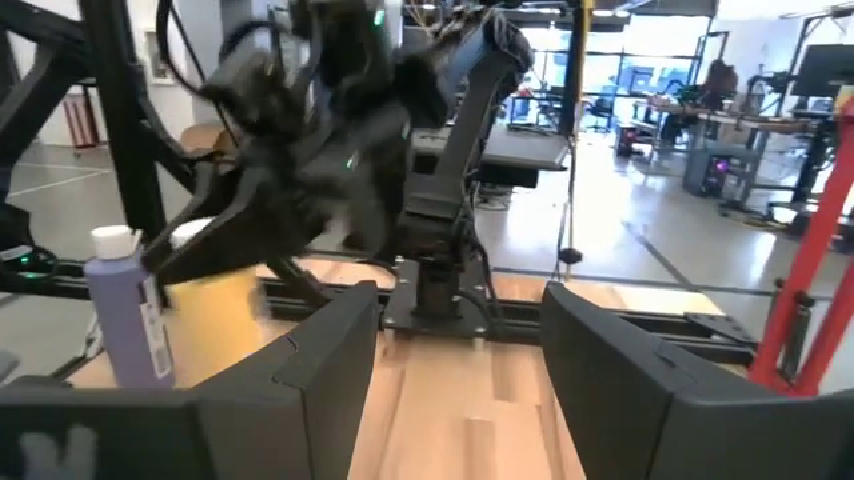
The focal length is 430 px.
I want to know the distance between the gripper fingertips and the white cap at pixel column 114, row 239.
(a) 0.036 meters (b) 0.078 meters (c) 0.172 meters (d) 0.376 meters
d
Checking alignment with the big blue bottle at pixel column 123, row 291: does the arm go left or right?
(a) left (b) right
a
What's the sideways correction so the jaws line up with the yellow bottle at pixel column 220, row 308?
(a) 0.142 meters to the left (b) 0.142 meters to the right
a
Could you estimate how far the yellow bottle at pixel column 220, row 308 is from the camera?
(a) 0.279 meters (b) 0.153 meters (c) 0.084 meters
a
How deep is the big blue bottle at pixel column 123, row 291 relative to the fingertips, in the gripper's pointing direction?
(a) 0.336 meters (b) 0.234 meters
b
